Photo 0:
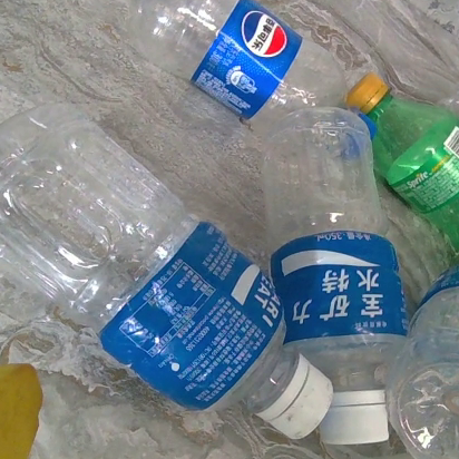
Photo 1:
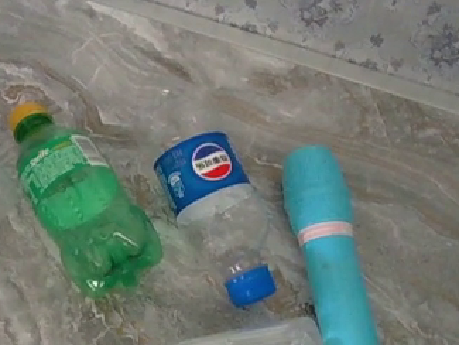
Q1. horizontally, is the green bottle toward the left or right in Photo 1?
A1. Left

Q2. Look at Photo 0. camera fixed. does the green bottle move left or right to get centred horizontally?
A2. Left

